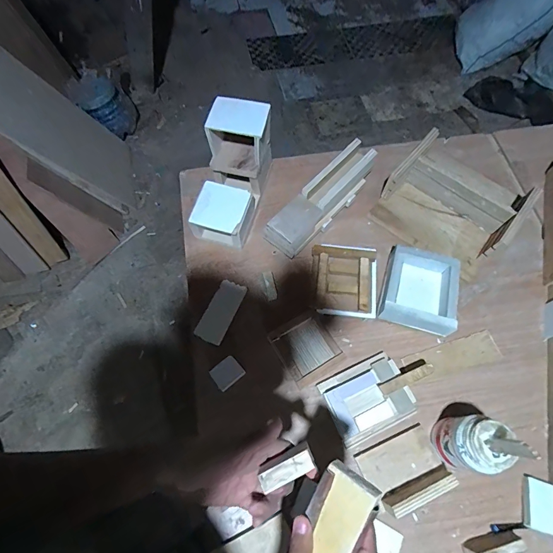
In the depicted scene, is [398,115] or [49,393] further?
[398,115]

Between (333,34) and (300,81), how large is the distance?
45.4cm

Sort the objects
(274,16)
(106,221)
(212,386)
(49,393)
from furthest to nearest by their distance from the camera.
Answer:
(274,16) > (106,221) > (49,393) > (212,386)

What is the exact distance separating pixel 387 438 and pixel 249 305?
0.342 meters

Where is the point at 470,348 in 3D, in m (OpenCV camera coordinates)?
(0.368, 0.136, 0.675)

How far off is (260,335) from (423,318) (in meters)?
0.300

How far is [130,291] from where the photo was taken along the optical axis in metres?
1.456

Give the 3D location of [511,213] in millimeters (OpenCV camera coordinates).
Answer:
(478, -128, 724)

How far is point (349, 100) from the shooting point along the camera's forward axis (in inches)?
75.99

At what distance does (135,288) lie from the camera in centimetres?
146.9

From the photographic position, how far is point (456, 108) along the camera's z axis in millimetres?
1949

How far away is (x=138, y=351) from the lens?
1.363 metres

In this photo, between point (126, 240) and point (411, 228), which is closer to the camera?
point (411, 228)

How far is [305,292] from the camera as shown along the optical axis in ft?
2.267

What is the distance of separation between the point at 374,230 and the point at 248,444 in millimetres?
554

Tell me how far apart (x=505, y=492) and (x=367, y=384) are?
278mm

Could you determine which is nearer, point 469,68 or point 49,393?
point 49,393

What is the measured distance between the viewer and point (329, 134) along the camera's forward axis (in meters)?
1.833

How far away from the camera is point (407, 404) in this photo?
0.600 meters

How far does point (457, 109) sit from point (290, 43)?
1.040 metres

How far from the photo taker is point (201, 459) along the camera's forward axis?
35.5 cm

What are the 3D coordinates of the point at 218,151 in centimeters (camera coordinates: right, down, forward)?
(-12.0, -25.6, 73.2)

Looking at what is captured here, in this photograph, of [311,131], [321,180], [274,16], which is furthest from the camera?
[274,16]
